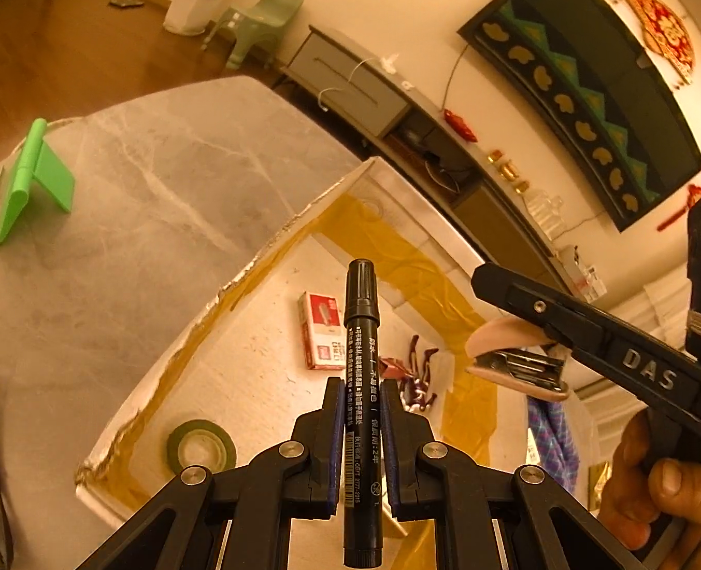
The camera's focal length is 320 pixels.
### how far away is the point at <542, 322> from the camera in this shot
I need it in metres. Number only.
0.117

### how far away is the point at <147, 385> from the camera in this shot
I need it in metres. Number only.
0.088

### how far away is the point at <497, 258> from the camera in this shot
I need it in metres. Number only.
1.523

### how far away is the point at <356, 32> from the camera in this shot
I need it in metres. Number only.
1.367

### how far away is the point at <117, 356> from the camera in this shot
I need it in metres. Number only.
0.178

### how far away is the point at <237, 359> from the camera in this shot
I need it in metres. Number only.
0.230

